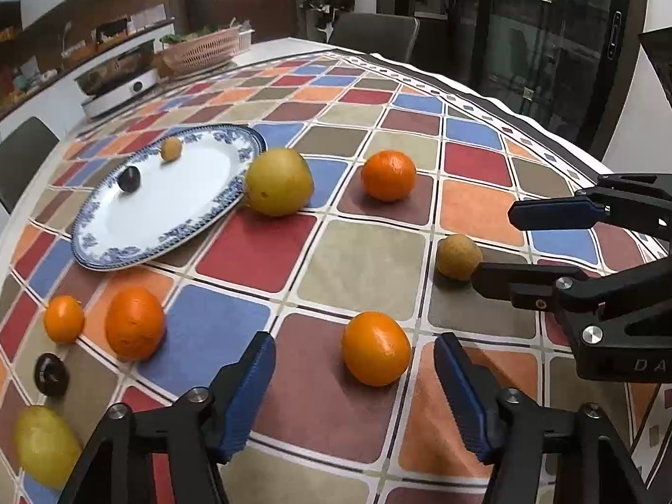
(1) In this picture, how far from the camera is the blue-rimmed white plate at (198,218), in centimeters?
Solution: 19.5 centimeters, roughly.
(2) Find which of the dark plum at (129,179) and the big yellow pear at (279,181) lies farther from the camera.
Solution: The dark plum is farther.
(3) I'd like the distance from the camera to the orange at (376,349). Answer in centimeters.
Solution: Looks like 12.0 centimeters.
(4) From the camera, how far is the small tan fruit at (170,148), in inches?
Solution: The small tan fruit at (170,148) sits about 10.2 inches away.
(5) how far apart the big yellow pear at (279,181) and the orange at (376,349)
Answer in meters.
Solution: Close to 0.120 meters.
